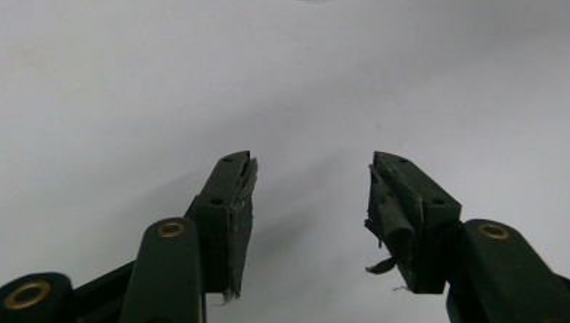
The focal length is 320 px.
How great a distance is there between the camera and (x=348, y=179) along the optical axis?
153mm

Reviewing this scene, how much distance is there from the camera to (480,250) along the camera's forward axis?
0.213 ft

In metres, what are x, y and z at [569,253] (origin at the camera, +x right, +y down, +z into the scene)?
(0.138, 0.045, 0.153)

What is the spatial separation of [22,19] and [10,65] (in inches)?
1.10

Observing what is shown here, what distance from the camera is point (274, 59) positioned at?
0.171 metres

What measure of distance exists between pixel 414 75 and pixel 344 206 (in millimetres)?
88

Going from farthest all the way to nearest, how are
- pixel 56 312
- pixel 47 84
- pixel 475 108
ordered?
pixel 475 108 > pixel 47 84 > pixel 56 312

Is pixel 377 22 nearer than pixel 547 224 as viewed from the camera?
No

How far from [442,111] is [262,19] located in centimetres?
11.2

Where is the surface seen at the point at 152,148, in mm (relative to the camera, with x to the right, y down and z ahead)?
(-62, -6, 147)

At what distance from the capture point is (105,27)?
16.7cm

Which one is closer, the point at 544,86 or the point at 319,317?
the point at 319,317

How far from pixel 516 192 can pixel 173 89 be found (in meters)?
0.182

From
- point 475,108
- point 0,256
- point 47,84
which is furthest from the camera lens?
point 475,108

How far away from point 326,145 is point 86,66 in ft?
0.415

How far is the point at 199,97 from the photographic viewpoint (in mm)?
159

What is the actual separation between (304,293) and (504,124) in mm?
142

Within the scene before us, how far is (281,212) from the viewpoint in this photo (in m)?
0.144

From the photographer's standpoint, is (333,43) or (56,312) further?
(333,43)

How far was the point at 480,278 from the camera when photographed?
62 millimetres

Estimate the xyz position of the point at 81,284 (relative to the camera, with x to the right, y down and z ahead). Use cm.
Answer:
(-8.2, 4.9, 12.6)

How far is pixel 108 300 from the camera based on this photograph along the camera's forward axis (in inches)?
2.64

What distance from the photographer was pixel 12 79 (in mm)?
152
